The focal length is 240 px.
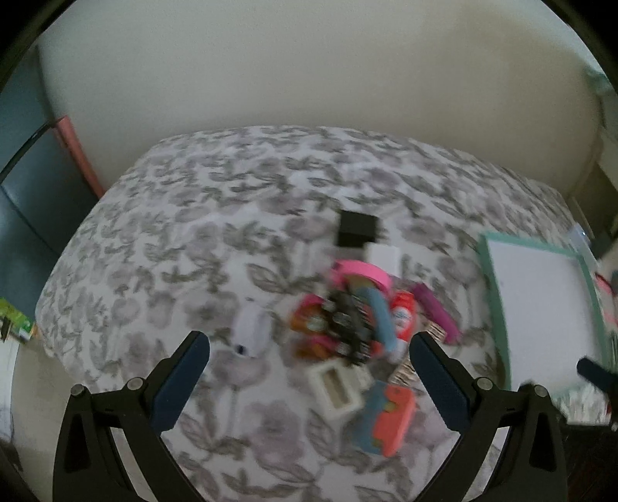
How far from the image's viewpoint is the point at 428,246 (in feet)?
0.948

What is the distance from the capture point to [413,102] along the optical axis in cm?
40.5

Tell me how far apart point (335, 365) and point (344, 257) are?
0.458 ft

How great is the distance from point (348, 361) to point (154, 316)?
0.251 metres

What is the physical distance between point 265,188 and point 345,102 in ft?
1.015

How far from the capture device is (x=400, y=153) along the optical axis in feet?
1.363

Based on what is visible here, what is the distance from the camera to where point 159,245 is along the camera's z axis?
0.334 meters

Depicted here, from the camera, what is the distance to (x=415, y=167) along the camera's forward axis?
15.22 inches

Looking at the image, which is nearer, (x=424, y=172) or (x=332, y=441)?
(x=332, y=441)

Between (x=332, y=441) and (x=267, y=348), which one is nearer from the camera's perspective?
(x=332, y=441)

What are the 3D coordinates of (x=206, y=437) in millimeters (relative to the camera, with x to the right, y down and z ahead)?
(-105, 178, 182)

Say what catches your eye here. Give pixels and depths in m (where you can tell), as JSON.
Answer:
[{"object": "pink ring", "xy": [362, 272]}, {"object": "red tube", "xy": [401, 313], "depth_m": 0.226}, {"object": "magenta bar", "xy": [434, 310], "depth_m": 0.233}, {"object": "black toy car", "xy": [348, 326], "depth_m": 0.197}, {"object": "coral-and-blue case", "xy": [386, 419], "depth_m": 0.165}, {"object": "white adapter", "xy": [382, 258], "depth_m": 0.256}]

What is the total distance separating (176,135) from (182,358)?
0.815 meters

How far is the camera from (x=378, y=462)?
0.160m

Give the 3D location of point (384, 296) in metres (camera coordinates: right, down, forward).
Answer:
(0.080, 0.032, 0.237)

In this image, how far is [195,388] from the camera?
8.37 inches

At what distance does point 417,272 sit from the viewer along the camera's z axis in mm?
270
